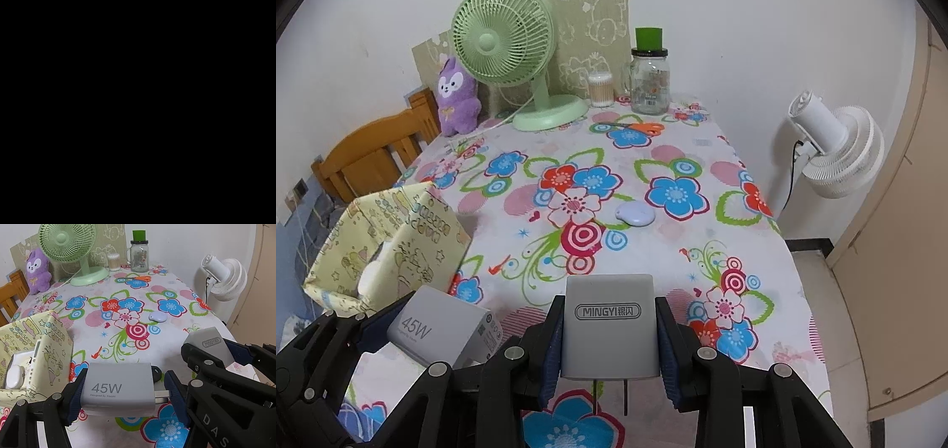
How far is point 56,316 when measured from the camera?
192 mm

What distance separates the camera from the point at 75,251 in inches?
12.78

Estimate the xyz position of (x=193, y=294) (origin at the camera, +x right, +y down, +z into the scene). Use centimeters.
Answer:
(18.7, -13.6, 39.7)

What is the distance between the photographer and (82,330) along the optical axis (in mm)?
289

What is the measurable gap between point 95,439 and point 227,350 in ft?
0.686

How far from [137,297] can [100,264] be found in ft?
1.169

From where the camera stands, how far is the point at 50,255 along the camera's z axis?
0.319 m

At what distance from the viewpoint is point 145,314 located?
12.77 inches

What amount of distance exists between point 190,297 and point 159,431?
0.372 metres

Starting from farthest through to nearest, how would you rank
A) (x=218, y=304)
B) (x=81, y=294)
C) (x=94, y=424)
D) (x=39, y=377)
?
(x=218, y=304), (x=81, y=294), (x=94, y=424), (x=39, y=377)

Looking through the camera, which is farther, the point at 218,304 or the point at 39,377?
the point at 218,304

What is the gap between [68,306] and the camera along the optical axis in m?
0.358

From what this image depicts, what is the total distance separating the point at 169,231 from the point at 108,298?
51.4 centimetres

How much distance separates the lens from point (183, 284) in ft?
1.465

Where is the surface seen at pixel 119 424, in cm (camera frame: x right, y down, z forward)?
(-2.4, 13.2, 16.3)

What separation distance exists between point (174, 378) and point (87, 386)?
0.225ft

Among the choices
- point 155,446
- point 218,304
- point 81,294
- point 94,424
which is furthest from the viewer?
point 218,304

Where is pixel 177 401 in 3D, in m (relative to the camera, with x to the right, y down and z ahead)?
(0.027, 0.043, 0.077)

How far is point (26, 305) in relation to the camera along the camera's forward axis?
39.9 cm

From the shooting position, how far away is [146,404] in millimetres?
85

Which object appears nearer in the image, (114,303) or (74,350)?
(74,350)

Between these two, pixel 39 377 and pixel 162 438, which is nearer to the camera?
pixel 39 377

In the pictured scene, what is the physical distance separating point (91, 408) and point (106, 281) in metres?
0.468
